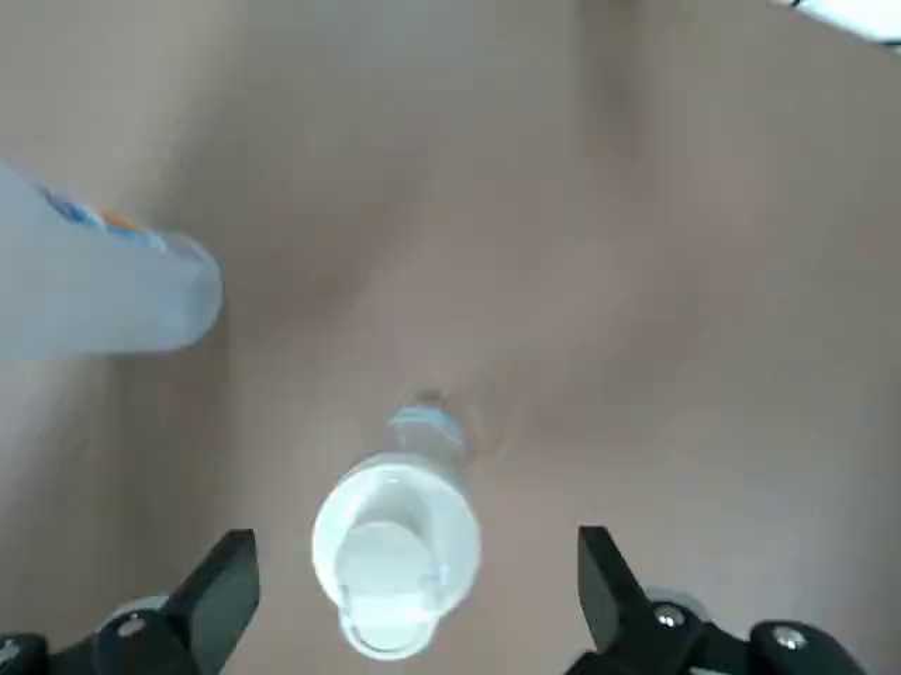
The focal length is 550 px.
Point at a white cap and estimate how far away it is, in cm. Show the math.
Position in the image: (396, 530)
Edge pixels: (362, 462), (431, 635)
Size in pixels = √((431 - 362)² + (635 - 462)²) = 186 px
True size ≈ 7.3 cm
Distance from the camera = focal length × true size / size in pixels = 550 × 7.3 / 186 = 21.6 cm
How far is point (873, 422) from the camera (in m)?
0.42
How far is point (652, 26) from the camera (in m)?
0.41
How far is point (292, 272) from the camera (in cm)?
41.2
